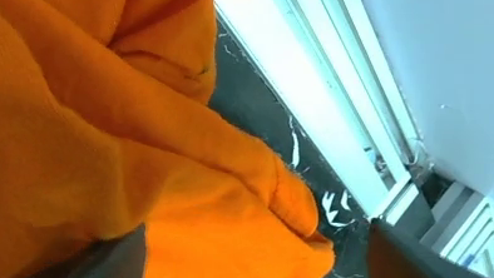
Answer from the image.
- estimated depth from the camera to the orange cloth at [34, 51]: 10.7 centimeters
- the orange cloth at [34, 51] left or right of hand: Left
